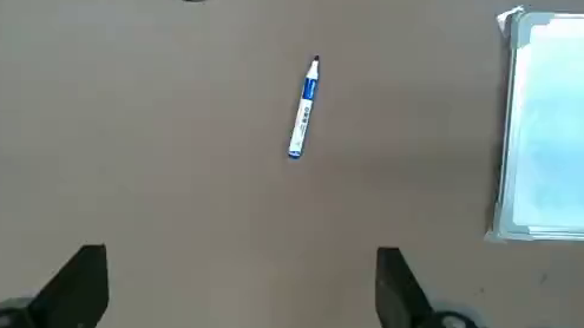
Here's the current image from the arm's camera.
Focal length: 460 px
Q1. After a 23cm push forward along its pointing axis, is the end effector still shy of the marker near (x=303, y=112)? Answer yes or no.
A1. Yes.

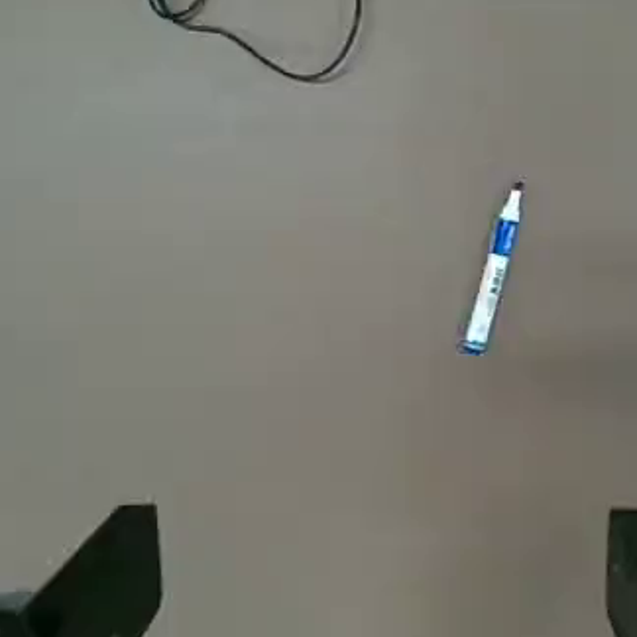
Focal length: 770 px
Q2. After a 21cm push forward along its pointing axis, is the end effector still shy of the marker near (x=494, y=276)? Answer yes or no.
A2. Yes.

